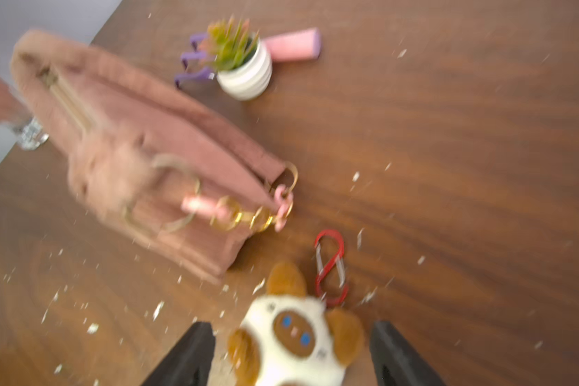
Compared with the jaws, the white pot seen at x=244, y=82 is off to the left.
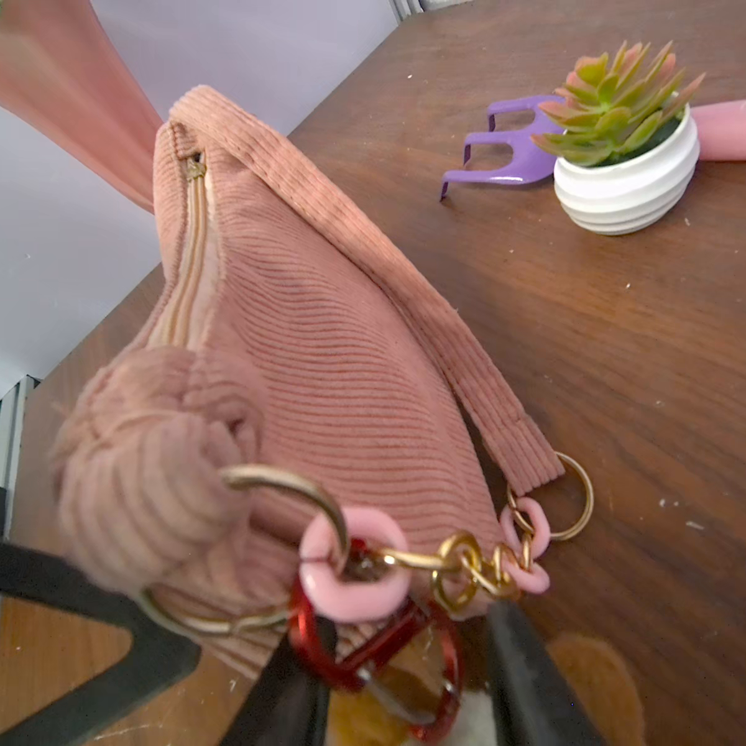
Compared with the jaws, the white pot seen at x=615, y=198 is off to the right.
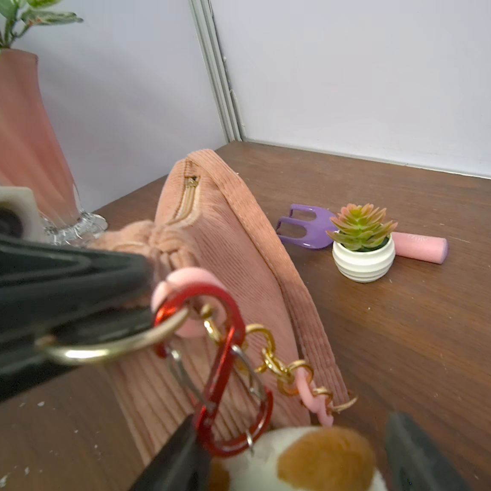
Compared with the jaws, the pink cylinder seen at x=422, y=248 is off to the right.
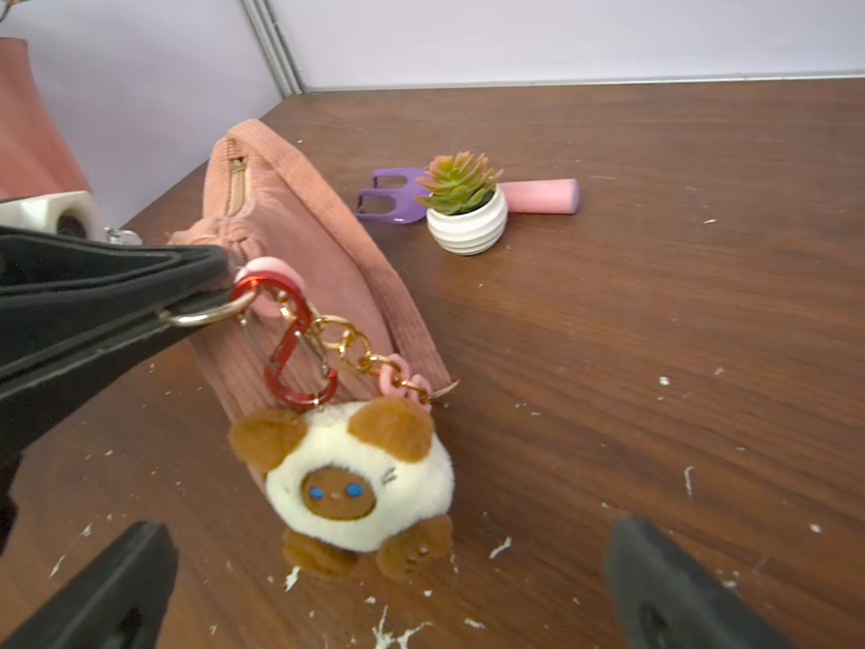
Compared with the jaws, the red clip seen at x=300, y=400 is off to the left.
